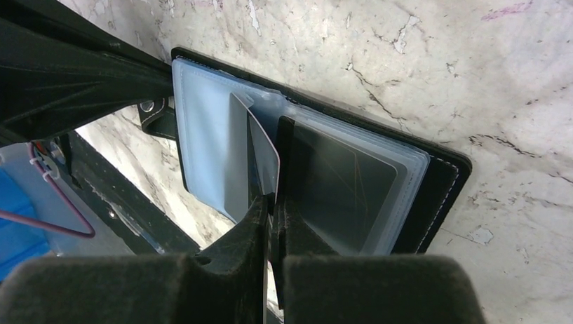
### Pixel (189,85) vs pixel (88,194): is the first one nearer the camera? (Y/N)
Y.

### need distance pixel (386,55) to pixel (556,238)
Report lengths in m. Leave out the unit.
0.083

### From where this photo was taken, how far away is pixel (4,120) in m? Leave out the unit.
0.137

